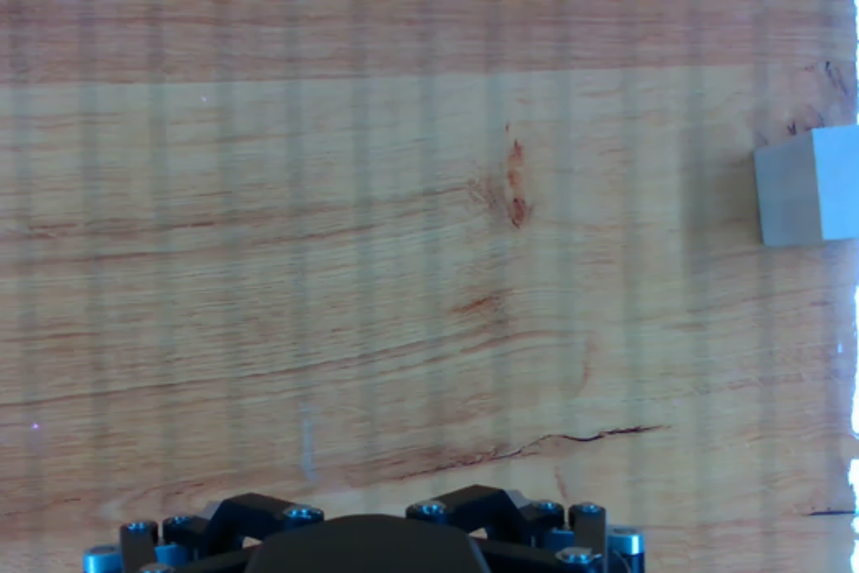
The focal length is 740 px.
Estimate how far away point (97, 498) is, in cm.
44.7
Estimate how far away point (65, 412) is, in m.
0.45
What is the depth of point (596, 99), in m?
0.45
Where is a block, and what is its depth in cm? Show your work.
Location: (821, 173)
Edge pixels: (820, 128), (831, 239)
Size in pixels = sqrt((831 - 820)^2 + (239 - 128)^2) = 112 px
True size: about 5.9 cm
Distance from the camera = focal length * true size / size in pixels = 740 * 5.9 / 112 = 39.0 cm
